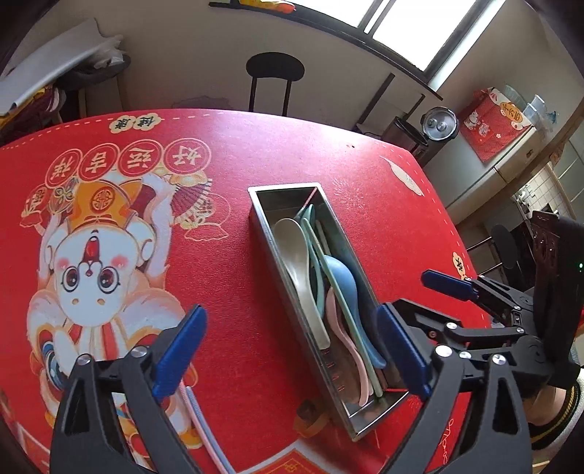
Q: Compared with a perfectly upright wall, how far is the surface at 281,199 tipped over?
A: 12 degrees.
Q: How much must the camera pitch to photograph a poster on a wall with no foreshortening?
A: 53 degrees.
